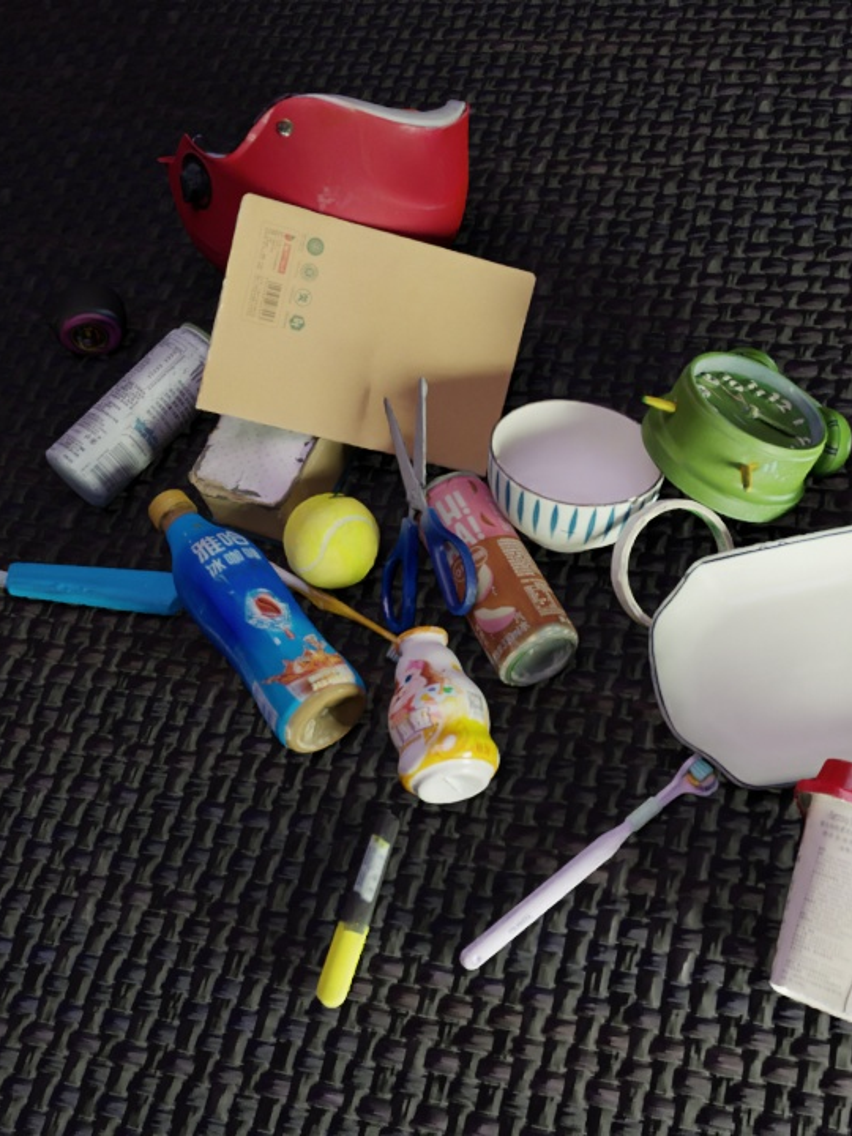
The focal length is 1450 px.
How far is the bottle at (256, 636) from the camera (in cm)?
96.7
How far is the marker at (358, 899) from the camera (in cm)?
87.7
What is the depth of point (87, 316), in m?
1.117
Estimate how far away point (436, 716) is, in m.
0.876
